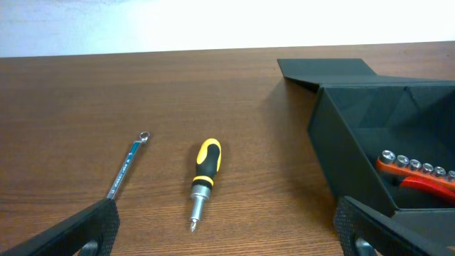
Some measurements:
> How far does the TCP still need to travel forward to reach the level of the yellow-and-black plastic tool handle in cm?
17.1 centimetres
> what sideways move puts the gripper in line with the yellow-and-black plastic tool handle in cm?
left 2.2 centimetres
